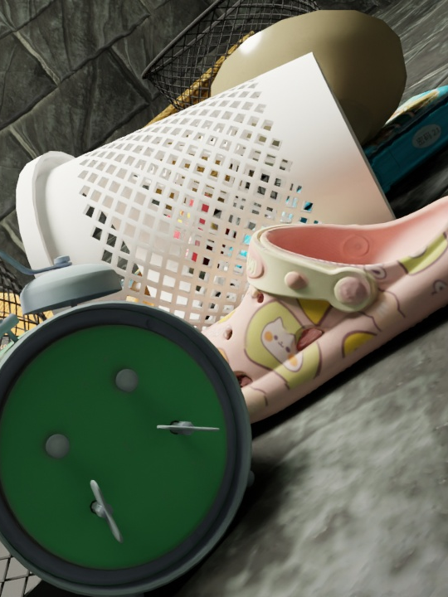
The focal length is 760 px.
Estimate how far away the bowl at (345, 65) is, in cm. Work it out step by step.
Endpoints: (228, 56), (396, 109)
True span ≈ 13.6 cm
Apparent span = √((396 − 228)² + (109 − 56)²) = 176 px
Depth = focal length × true span ÷ apparent span = 760 × 13.6 ÷ 176 = 58.7 cm
